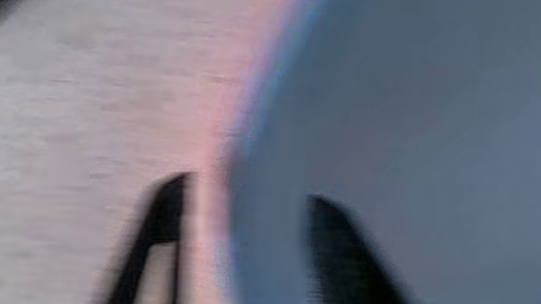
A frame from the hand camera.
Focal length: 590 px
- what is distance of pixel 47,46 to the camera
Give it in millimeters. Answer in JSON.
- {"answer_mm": 137}
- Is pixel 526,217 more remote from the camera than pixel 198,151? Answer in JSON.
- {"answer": true}
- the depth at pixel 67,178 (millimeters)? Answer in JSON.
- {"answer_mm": 156}
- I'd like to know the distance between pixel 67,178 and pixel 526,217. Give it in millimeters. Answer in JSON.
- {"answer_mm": 139}
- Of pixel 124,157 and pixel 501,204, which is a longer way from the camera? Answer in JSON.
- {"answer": "pixel 501,204"}
